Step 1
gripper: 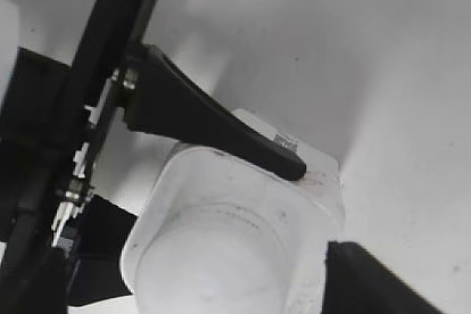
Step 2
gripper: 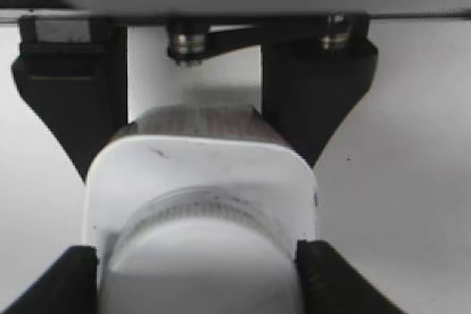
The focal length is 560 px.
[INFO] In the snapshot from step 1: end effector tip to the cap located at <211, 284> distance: 18 millimeters
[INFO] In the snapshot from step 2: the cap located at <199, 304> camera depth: 103 millimeters
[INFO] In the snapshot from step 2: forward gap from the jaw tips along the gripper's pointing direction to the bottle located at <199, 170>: 17 millimeters
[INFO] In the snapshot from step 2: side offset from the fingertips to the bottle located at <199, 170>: right by 1 millimeter
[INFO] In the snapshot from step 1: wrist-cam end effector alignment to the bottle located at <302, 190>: right by 32 millimeters, then up by 0 millimeters
